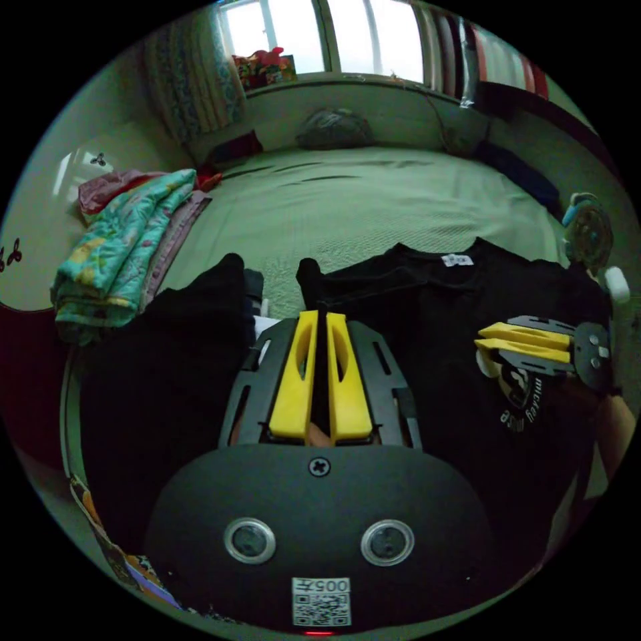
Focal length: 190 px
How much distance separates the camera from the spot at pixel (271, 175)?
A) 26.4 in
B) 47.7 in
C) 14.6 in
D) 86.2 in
A
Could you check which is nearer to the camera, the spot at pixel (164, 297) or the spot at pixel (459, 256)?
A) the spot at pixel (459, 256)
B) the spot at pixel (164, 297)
B
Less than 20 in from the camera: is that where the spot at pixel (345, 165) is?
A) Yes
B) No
B
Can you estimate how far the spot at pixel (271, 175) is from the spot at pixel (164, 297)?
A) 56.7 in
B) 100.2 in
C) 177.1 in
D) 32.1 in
D
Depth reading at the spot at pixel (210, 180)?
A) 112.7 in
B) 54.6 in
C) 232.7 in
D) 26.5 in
D
